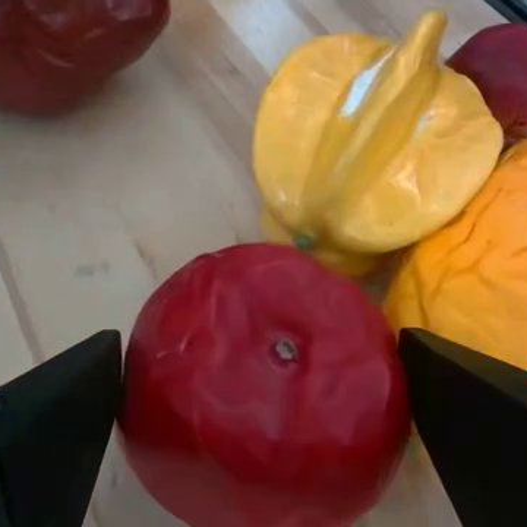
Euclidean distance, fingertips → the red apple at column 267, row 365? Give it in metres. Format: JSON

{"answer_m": 0.022}

